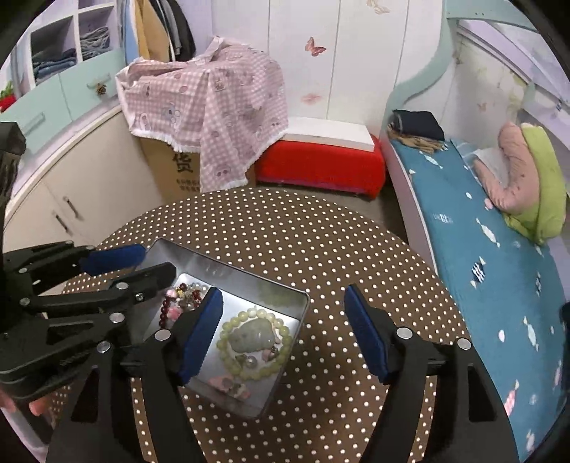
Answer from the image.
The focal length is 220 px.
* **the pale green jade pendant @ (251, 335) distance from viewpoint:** 187 mm
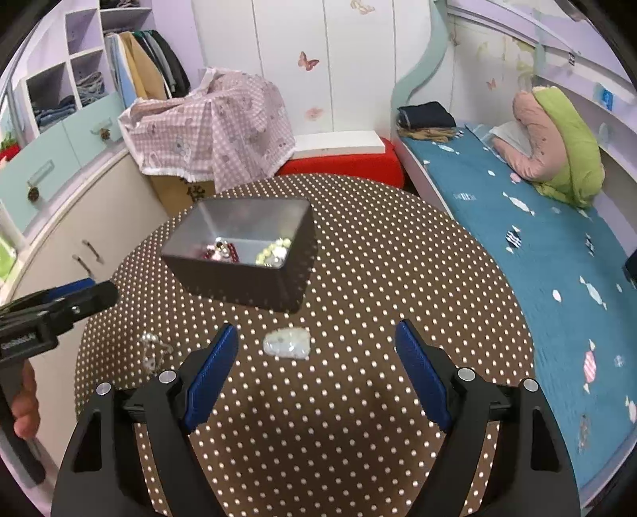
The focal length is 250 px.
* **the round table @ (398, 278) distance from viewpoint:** 252 mm
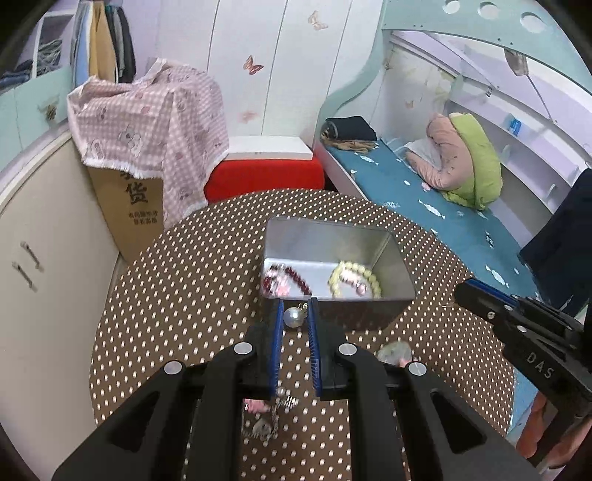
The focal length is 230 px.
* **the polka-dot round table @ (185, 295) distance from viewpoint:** 230 mm
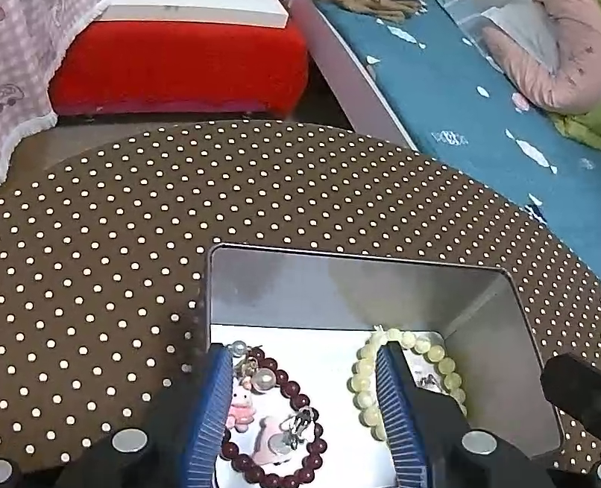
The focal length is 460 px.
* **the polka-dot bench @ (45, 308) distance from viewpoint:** 204 mm
